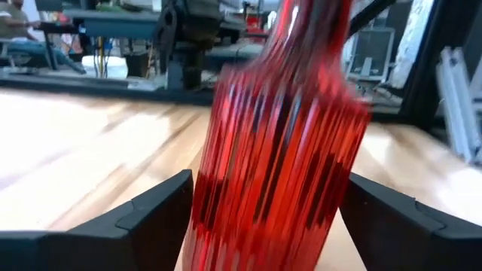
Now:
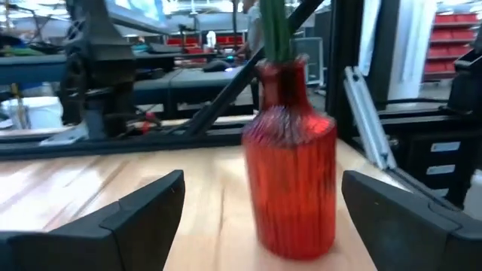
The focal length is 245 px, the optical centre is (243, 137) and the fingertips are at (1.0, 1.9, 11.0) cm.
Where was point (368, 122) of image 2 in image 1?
[461, 112]
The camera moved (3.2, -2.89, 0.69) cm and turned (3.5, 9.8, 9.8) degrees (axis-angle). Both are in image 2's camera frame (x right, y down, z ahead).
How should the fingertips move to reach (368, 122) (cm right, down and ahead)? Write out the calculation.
Same point in image 1: (461, 112)
Lens distortion: small
Corrected for the turn = (461, 112) rotated by (-3.5, -9.8, -9.8) degrees = (389, 100)
Disparity in y = 100 − 122 = -22 px
Pixels from centre = 100 − 137 = -37 px
Depth = (focal length × move down − pixels from centre × move ahead) / disparity = (245 × (-2.89) − (-37) × 0.69) / (-22) = (-708.05 − (-25.53)) / (-22) = -682.52 / (-22) = 31.0 cm
Right of the camera ≈ 16.0 cm
Down from the camera ≈ -2.0 cm
Offset = (right, down, depth) − fingertips = (16.0, -2.0, 31.0) − (1.0, 1.9, 11.0) = (15.0, -3.9, 20.0) cm
Between the fingers? no
